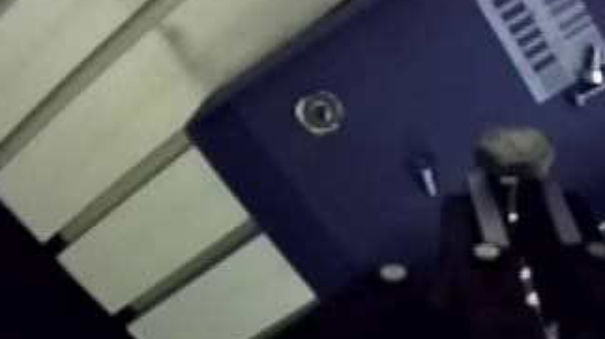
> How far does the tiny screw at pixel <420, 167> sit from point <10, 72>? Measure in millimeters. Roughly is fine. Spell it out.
one hundred eighty-five millimetres
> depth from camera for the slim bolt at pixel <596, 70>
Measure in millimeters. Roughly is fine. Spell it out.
two hundred sixty-one millimetres
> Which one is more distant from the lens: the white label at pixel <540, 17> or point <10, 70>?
point <10, 70>
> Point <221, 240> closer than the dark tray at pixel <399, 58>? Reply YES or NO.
NO
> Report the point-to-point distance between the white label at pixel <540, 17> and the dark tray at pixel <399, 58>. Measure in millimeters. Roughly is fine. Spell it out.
fifty-seven millimetres
